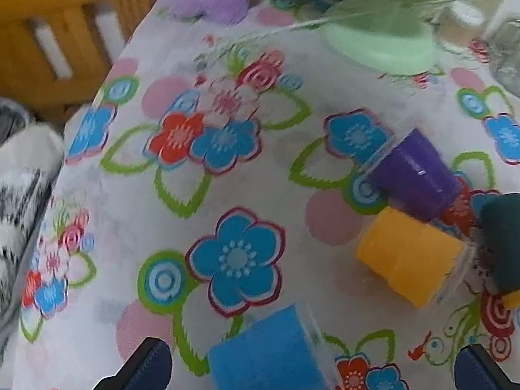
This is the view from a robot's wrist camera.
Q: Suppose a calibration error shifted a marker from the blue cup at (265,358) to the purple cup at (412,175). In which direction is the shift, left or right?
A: right
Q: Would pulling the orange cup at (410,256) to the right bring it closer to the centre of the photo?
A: no
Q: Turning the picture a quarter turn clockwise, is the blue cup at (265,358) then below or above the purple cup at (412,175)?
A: above
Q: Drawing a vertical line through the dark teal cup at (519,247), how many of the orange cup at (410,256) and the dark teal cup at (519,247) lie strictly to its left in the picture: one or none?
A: one
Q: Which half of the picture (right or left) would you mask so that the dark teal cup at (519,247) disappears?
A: right
